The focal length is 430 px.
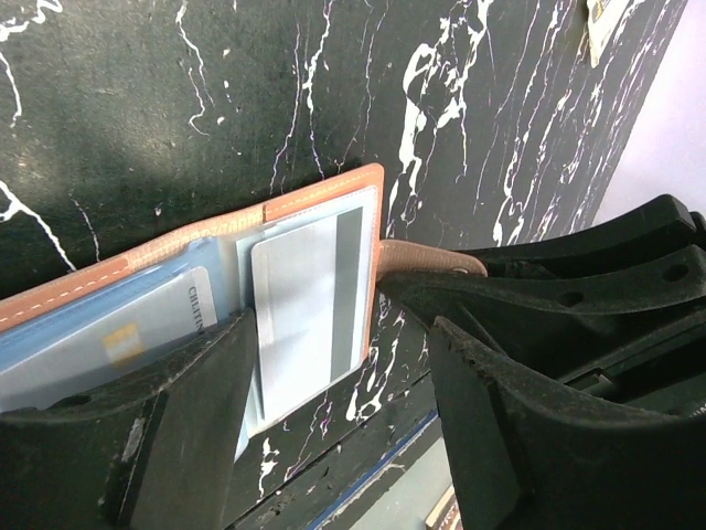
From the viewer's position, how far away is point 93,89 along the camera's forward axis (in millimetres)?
90

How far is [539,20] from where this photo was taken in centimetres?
23.4

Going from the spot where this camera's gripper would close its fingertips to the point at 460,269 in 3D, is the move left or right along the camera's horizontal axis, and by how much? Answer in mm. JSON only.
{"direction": "right", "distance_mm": 54}

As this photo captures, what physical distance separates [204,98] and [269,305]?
0.070 metres

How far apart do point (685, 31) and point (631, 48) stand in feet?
0.726

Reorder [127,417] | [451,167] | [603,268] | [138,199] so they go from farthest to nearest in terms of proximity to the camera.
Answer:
[451,167] → [603,268] → [138,199] → [127,417]

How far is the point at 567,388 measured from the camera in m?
0.085

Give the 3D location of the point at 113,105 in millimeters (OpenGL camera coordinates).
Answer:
(-51, 36, -95)

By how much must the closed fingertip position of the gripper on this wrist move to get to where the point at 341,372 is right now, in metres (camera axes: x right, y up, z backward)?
(0.000, -0.030, -0.052)

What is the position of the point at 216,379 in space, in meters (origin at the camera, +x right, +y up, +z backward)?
(-0.032, -0.027, -0.107)

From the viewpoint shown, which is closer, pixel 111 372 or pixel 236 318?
pixel 111 372

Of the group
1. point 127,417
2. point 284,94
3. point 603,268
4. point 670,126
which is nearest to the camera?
point 127,417

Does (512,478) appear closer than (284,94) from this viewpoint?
Yes

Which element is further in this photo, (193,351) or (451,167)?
(451,167)

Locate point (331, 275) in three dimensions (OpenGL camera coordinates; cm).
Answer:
(-0.5, -0.3, -16.7)

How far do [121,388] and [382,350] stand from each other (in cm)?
18.5

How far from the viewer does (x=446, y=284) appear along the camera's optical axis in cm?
18.3

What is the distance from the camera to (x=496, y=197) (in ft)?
0.957

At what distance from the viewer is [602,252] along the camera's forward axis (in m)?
0.173

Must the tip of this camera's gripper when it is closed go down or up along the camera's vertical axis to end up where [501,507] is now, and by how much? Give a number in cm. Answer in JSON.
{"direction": "down", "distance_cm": 2.5}

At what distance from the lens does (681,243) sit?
0.536 ft

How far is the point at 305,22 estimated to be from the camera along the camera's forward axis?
123 mm

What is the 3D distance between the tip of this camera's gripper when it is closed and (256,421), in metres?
0.058

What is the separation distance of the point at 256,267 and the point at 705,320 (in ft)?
0.476

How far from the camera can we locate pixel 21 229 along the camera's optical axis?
0.091m

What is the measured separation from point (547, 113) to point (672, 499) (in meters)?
0.310

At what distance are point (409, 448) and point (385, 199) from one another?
0.263m
